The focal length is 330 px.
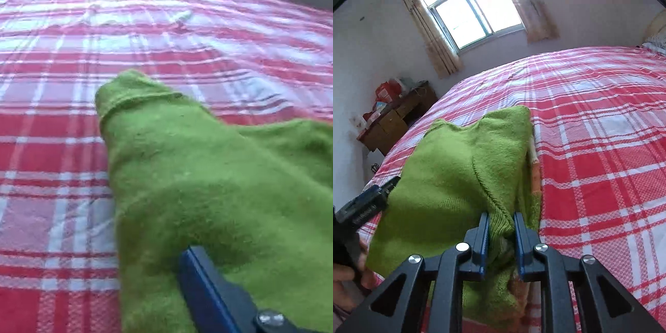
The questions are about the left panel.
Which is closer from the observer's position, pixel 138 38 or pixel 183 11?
pixel 138 38

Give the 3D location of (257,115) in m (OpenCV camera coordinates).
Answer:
(0.094, -0.050, 0.325)

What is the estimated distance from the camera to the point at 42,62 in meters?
0.377

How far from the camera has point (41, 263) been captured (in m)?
0.158

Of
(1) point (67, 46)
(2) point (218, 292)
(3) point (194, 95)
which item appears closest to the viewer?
(2) point (218, 292)

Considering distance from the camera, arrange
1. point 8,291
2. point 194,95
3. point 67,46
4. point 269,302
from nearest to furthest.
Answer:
point 269,302, point 8,291, point 194,95, point 67,46

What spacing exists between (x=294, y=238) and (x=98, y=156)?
15.2cm

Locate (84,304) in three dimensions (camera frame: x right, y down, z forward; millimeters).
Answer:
(-36, 66, 145)

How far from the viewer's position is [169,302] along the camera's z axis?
11.4 centimetres

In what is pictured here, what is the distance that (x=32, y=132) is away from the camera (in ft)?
0.823

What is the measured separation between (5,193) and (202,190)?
0.418 ft

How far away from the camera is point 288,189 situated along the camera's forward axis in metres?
0.164

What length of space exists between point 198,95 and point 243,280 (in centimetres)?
25.4

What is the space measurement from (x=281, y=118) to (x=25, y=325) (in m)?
0.295

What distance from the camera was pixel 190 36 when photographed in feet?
1.704

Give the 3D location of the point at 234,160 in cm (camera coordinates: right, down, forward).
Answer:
(3.7, -0.3, 17.5)

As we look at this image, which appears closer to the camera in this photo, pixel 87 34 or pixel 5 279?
pixel 5 279

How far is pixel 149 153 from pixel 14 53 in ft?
1.076

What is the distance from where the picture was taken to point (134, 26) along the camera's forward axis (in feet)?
1.795

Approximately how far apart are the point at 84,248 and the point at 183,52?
0.355m

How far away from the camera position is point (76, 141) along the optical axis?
9.87 inches

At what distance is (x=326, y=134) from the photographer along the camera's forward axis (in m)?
0.232

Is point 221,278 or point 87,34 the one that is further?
point 87,34
